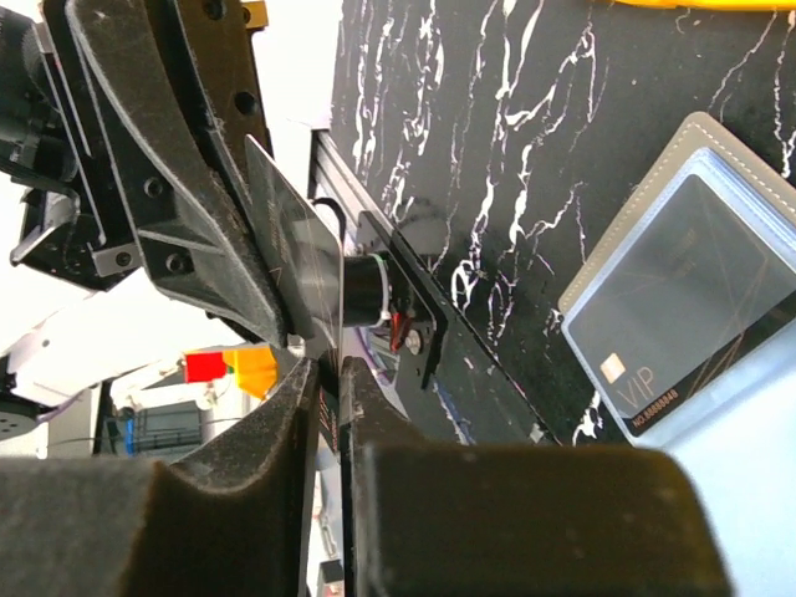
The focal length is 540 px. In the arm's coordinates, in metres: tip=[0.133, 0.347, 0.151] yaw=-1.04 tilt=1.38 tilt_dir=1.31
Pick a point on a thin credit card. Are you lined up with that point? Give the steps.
Thin credit card: pixel (703, 286)
Going straight down, the gripper lands at: (674, 344)
Error right in the picture: about 0.010 m
Error up in the picture: about 0.021 m
Picture right, in the arm's axes = (cos(yaw), sin(yaw)) = (cos(-1.04), sin(-1.04)) = (0.506, -0.862)
Picture up, in the arm's axes = (-sin(yaw), cos(yaw)) = (0.862, 0.506)
Move = error right * picture right + error up * picture up = 0.010 * (0.506, -0.862) + 0.021 * (0.862, 0.506) = (0.023, 0.002) m
New position = tip + move = (0.133, 0.347) + (0.023, 0.002) = (0.156, 0.349) m
Distance to move = sqrt(0.023^2 + 0.002^2) = 0.023 m
Lined up (within 0.02 m)? 0.023 >= 0.02, so no
